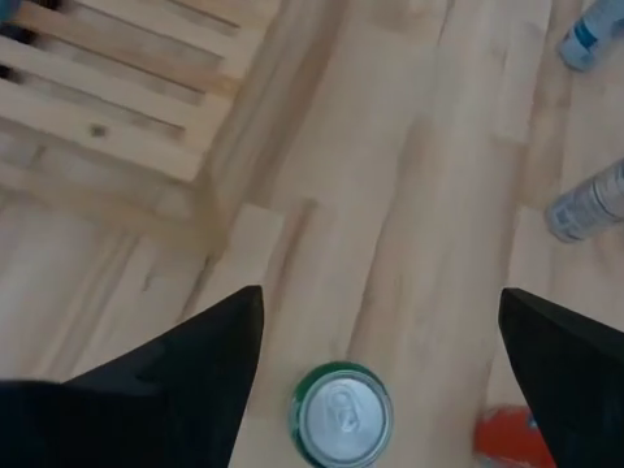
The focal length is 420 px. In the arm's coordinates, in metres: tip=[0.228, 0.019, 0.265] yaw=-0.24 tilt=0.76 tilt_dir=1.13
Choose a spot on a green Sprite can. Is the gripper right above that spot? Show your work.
Green Sprite can: pixel (341, 408)
Where the gripper would land: (323, 370)
Gap right in the image ≈ 0.011 m
Gap up in the image ≈ -0.022 m
Image right, in the arm's axes = (cos(yaw), sin(yaw)) = (cos(-0.24), sin(-0.24)) = (0.971, -0.238)
Image up, in the arm's axes = (-sin(yaw), cos(yaw)) = (0.238, 0.971)
Move = gap right × image right + gap up × image up = 0.011 × (0.971, -0.238) + (-0.022) × (0.238, 0.971) = (0.005, -0.024) m
New position = tip + move = (0.228, 0.019) + (0.005, -0.024) = (0.233, -0.005) m
Length of the move = √(0.005² + (-0.024)²) = 0.025 m
Lined up (within 0.02 m)? 0.025 ≥ 0.02, so no
